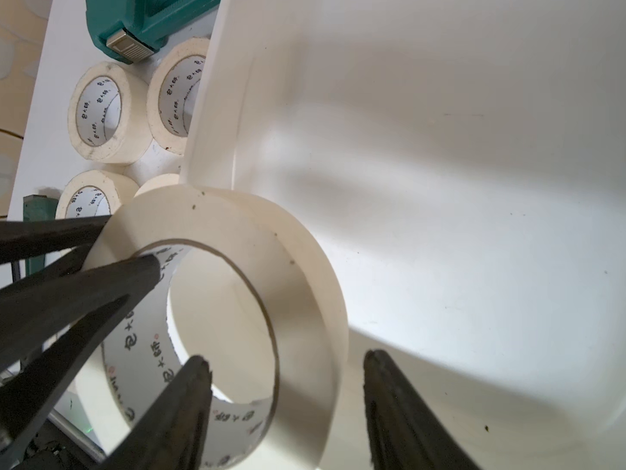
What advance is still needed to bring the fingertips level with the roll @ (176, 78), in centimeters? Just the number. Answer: 27.4
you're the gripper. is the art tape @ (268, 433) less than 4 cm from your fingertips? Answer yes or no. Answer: Yes.
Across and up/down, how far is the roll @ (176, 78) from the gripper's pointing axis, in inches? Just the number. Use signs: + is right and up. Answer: (-4.5, 2.6)
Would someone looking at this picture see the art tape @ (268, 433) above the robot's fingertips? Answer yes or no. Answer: No.
